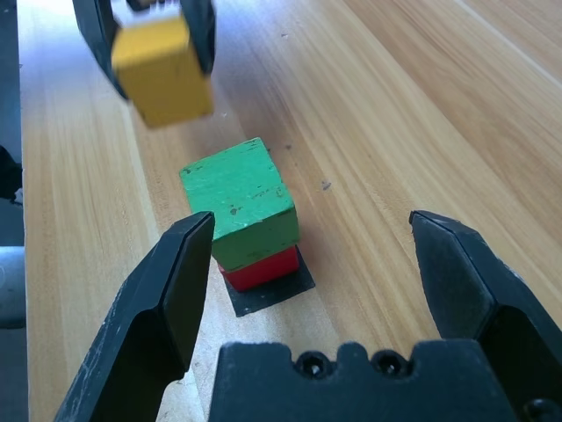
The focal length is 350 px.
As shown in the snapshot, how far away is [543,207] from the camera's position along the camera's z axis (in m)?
0.213

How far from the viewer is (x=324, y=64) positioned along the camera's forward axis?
299mm

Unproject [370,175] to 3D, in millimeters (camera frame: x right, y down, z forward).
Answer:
(66, -24, 239)

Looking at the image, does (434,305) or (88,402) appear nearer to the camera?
(88,402)

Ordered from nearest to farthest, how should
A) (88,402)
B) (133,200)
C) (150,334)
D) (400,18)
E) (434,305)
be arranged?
(88,402) → (150,334) → (434,305) → (133,200) → (400,18)

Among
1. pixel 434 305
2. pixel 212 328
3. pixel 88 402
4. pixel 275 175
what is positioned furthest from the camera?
pixel 212 328

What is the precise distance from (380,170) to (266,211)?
0.123 meters

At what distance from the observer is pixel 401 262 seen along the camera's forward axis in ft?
0.682

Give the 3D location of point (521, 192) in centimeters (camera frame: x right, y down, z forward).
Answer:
(15.8, -1.2, 22.0)

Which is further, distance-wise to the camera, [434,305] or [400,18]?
[400,18]

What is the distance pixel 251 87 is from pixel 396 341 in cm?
22.6

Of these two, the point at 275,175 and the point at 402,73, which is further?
the point at 402,73

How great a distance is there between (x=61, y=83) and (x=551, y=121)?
0.420 metres

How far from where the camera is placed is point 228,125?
279 millimetres

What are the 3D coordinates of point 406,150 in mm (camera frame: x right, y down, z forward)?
(93, -43, 246)

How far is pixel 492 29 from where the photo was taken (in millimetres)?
296

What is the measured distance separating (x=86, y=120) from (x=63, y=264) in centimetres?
13.6

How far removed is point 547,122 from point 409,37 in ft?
0.434

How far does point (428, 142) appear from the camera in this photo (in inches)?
9.70

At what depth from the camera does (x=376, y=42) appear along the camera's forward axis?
30.5cm

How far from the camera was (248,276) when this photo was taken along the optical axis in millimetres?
196

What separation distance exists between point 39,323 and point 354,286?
0.662 ft

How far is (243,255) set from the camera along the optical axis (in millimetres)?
165
